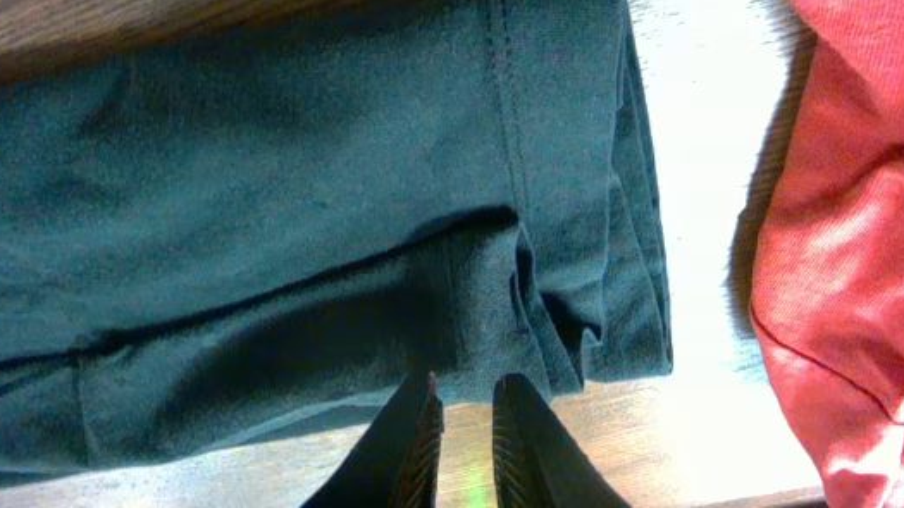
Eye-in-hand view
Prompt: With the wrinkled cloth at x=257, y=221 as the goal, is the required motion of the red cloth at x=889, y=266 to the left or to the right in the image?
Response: left

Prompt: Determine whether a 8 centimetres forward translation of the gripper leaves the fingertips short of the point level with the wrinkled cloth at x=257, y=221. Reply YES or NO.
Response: NO

